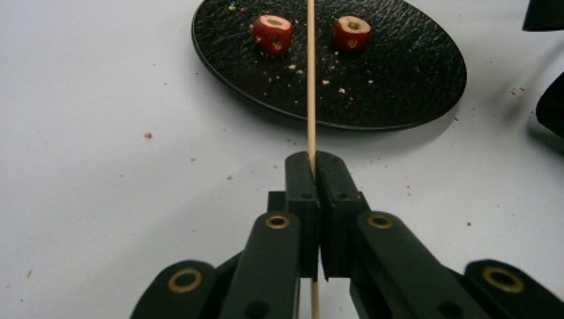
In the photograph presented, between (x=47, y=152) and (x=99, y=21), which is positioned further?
(x=99, y=21)

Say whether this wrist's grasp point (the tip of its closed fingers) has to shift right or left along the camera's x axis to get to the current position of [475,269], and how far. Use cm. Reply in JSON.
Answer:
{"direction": "right", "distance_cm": 3.0}

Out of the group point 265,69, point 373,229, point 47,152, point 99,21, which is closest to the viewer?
point 373,229

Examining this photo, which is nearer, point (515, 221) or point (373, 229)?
point (373, 229)

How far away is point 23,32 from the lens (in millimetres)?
214

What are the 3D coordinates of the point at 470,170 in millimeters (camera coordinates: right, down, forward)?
(119, 7, 182)

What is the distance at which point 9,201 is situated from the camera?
13.7 centimetres

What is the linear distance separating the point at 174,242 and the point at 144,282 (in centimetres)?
2.0

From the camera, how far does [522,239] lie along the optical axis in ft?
0.510

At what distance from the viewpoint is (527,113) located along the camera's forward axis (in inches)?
8.88

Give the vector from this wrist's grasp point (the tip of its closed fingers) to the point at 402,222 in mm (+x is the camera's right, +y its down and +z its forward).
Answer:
(19, 8, -44)

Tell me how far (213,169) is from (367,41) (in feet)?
0.526

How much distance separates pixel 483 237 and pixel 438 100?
0.292 feet

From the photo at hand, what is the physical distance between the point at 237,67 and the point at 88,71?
0.104 metres

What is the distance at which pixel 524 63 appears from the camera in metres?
0.274

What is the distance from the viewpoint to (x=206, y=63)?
0.179 m

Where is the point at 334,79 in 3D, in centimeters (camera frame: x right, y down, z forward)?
(3.8, -5.8, 20.7)

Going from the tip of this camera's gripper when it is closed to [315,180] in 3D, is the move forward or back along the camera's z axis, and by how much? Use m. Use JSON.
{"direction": "back", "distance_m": 0.018}

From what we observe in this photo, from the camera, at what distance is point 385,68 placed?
0.734 feet

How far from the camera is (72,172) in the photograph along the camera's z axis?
0.150 m

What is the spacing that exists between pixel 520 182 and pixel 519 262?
5.8 centimetres

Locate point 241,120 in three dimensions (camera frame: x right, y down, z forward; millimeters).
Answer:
(-26, -25, 185)

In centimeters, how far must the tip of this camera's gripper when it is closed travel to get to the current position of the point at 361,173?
6.8

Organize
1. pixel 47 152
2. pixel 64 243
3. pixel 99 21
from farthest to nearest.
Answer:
1. pixel 99 21
2. pixel 47 152
3. pixel 64 243

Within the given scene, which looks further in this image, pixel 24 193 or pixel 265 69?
pixel 265 69

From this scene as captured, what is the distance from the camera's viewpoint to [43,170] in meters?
0.148

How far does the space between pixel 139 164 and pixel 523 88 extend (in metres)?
0.308
